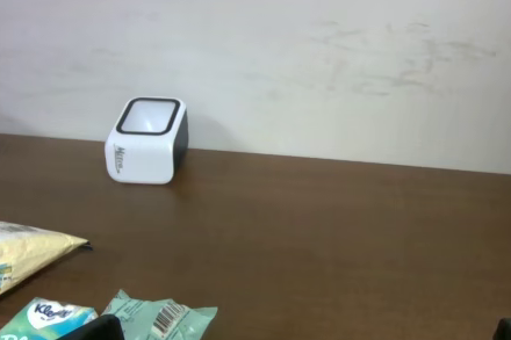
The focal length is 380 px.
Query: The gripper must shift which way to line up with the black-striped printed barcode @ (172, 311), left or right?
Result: Left.
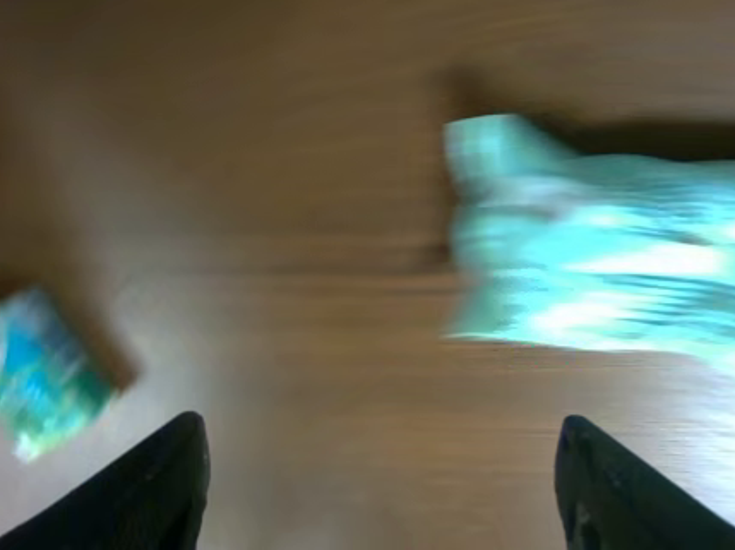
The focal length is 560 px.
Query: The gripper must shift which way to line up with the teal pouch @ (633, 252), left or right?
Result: Right.
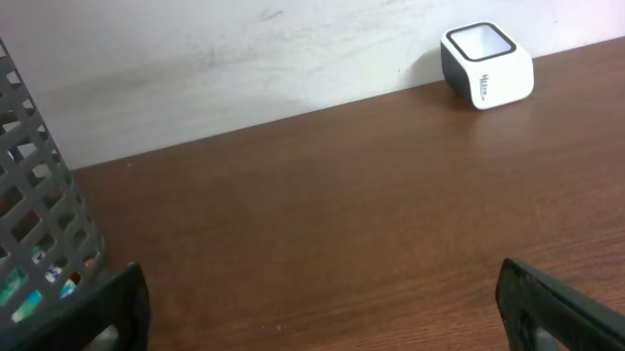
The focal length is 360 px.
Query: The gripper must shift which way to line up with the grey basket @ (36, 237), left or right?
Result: Left.
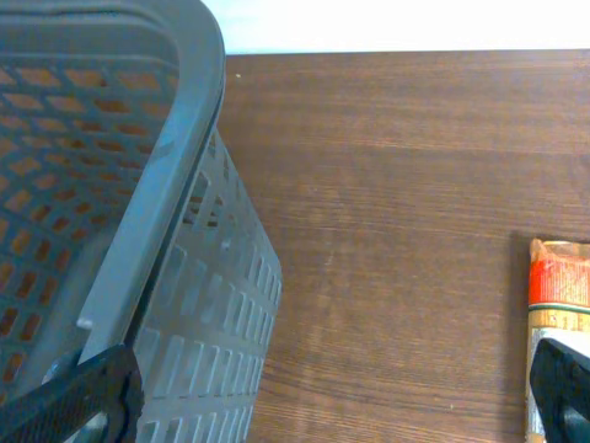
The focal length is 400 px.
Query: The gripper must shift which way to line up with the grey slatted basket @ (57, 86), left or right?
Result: Left.
